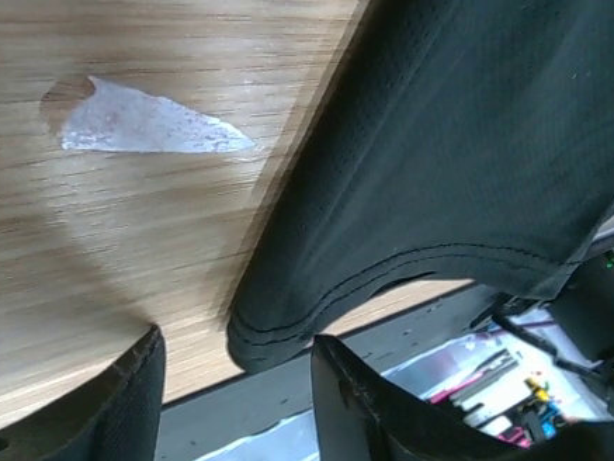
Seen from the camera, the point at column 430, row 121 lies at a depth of 12 centimeters.
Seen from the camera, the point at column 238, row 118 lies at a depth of 9 centimeters.
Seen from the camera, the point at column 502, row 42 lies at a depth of 11 centimeters.
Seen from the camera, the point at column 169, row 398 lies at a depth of 20 centimeters.
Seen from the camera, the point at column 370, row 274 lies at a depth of 17 centimeters.
